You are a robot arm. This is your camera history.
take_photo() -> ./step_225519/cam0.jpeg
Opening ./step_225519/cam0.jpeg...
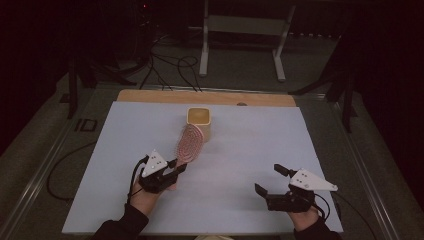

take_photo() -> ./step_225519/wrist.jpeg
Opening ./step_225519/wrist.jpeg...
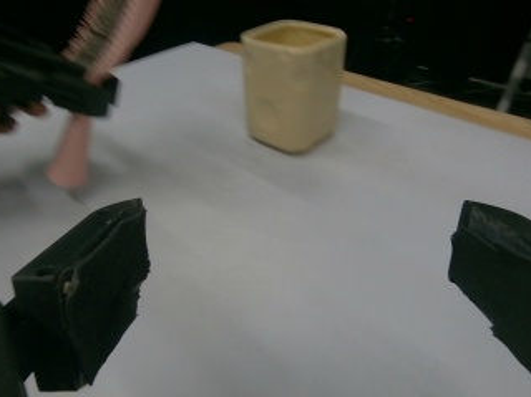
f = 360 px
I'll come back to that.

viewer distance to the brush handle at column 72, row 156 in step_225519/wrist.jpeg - 287 mm.
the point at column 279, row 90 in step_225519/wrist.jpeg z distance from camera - 334 mm.
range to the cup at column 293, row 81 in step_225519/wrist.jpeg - 322 mm.
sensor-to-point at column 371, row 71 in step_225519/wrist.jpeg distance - 1660 mm.
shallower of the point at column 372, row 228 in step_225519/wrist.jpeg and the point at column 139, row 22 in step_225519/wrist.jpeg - The point at column 139, row 22 in step_225519/wrist.jpeg.
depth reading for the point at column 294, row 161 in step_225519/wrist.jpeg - 371 mm.
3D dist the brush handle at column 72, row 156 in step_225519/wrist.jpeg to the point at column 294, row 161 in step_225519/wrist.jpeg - 203 mm.
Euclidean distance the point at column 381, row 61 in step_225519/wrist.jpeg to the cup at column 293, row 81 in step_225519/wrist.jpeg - 1622 mm.
